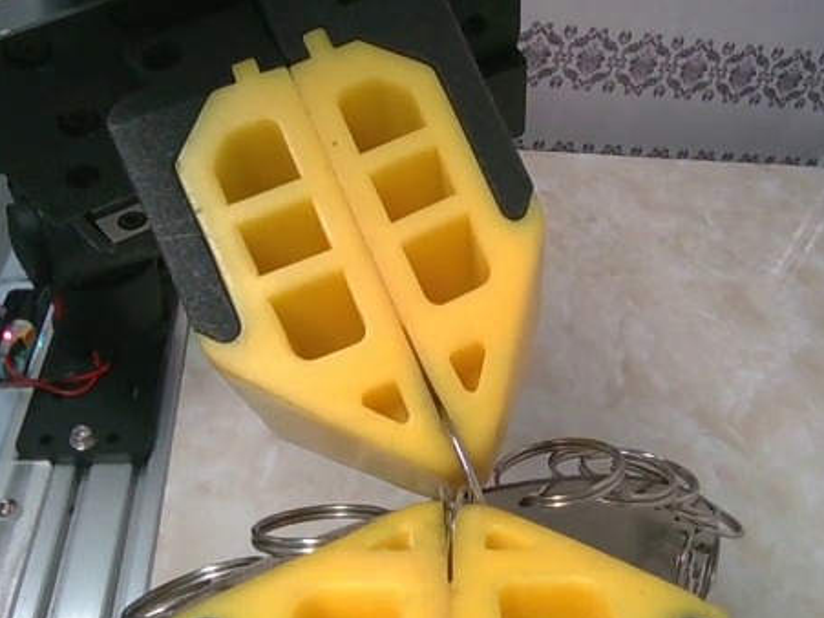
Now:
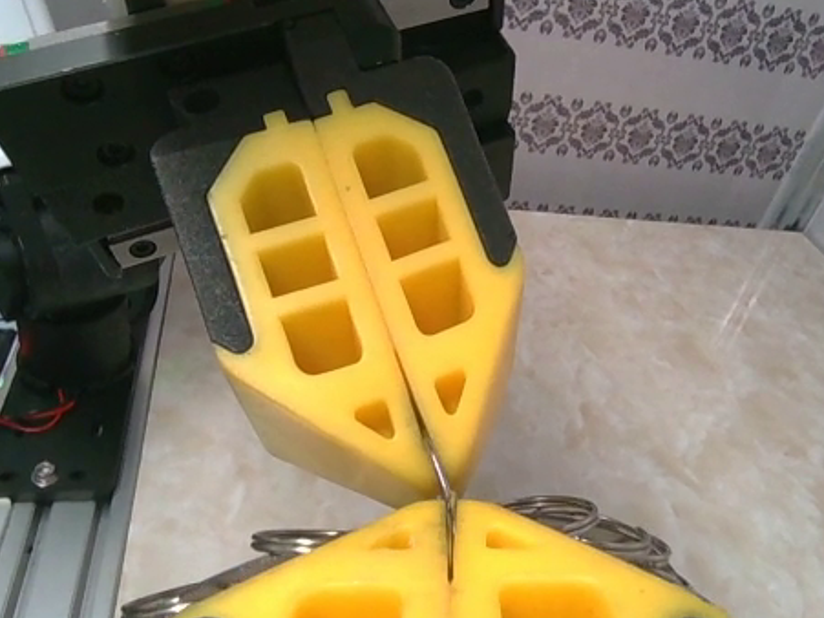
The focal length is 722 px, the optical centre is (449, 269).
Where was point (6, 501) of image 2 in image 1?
[47, 464]
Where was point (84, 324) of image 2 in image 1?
[112, 290]
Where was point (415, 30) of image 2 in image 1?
moved
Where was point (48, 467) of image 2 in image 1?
[85, 430]
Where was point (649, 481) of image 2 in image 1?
[692, 442]
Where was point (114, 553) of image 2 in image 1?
[150, 516]
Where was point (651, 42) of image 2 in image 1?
out of view
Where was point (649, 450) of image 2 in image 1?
[693, 409]
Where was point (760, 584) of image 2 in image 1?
[806, 551]
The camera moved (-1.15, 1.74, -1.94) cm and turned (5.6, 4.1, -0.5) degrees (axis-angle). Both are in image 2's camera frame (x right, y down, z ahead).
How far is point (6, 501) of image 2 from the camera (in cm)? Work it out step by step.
Match in image 1: (47, 464)
Lens distortion: small
With the camera's turn undone = (47, 464) rotated by (-5.6, -4.1, 0.5) degrees = (-41, 549)
Shift in y = 549 − 501 = 48 px
Pixels from centre = 549 − 269 = 280 px
Depth = (focal length × move down − pixels from centre × move ahead) / shift = (722 × 1.74 − 280 × (-1.94)) / 48 = (1256.28 − (-543.2)) / 48 = 1799.48 / 48 = 37.5 cm
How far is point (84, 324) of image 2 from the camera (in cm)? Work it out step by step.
Match in image 1: (112, 290)
Lens distortion: small
With the camera's turn undone = (112, 290) rotated by (-5.6, -4.1, 0.5) degrees = (43, 360)
Shift in x = 43 − 84 = -41 px
Pixels from centre = 43 − 449 = -406 px
Depth = (focal length × move right − pixels from centre × move ahead) / shift = (722 × (-1.15) − (-406) × (-1.94)) / (-41) = (-830.3 − 787.64) / (-41) = -1617.94 / (-41) = 39.5 cm
